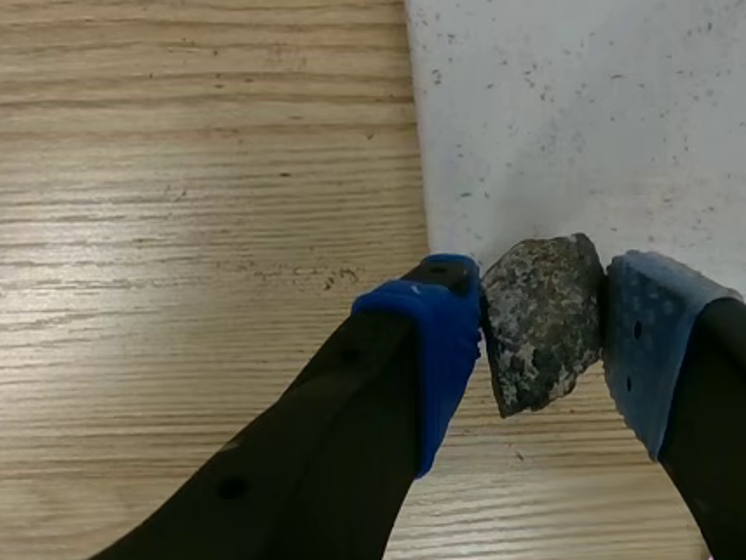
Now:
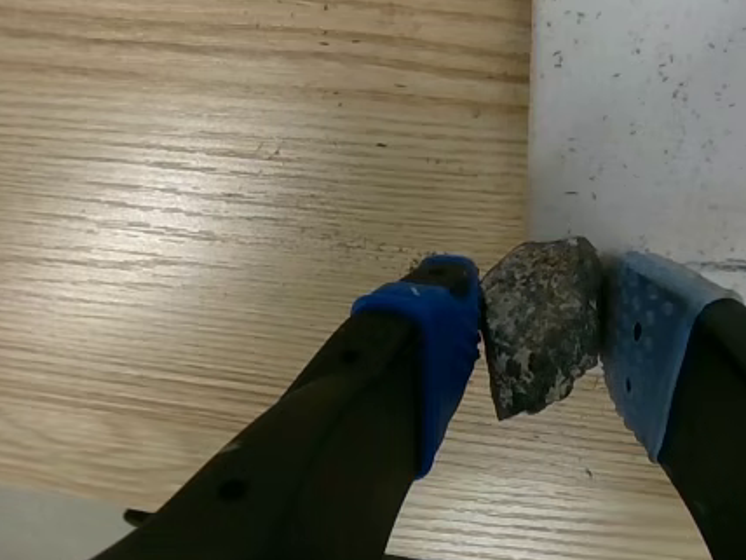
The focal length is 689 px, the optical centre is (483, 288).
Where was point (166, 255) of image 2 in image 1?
[81, 309]
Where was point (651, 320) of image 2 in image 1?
on the gripper
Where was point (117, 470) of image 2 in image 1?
[50, 539]
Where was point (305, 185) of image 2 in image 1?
[216, 222]
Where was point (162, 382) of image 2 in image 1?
[90, 439]
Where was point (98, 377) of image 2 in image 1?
[20, 445]
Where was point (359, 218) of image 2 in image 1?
[272, 246]
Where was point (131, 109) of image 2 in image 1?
[30, 168]
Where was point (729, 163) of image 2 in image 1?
[597, 151]
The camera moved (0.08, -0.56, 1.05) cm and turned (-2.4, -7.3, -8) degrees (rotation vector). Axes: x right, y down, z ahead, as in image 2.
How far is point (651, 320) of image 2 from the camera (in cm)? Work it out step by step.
Match in image 1: it moves with the camera, so can't triangulate
Depth ≈ 11.7 cm
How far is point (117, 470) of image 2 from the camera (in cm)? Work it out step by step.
Match in image 1: (50, 539)
Lens distortion: small
Without the rotation = (50, 539) rotated by (2.4, 7.3, 8) degrees = (142, 439)
Disparity in y = 439 - 470 = -31 px
Pixels from centre = 439 - 288 = 151 px
Depth = (focal length × move down - pixels from centre × move ahead) / disparity = (689 × (-0.56) - 151 × 1.05) / (-31) = (-385.84 - 158.55) / (-31) = -544.39 / (-31) = 17.6 cm
